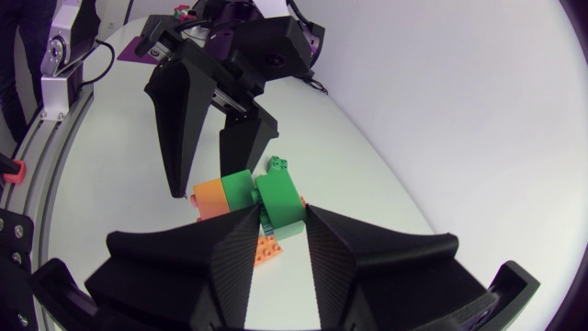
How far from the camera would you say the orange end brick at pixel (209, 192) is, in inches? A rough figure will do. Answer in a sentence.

The z-distance from the camera to the orange end brick at pixel (209, 192) is 5 inches.

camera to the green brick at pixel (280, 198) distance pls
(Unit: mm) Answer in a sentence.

Along the camera's viewing axis, the green brick at pixel (280, 198) is 123 millimetres out.

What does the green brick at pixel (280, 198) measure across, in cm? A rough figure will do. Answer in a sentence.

The width of the green brick at pixel (280, 198) is 2 centimetres.

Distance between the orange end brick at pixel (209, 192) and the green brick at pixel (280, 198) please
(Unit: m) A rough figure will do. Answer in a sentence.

The segment joining the orange end brick at pixel (209, 192) and the green brick at pixel (280, 198) has a length of 0.05 metres.

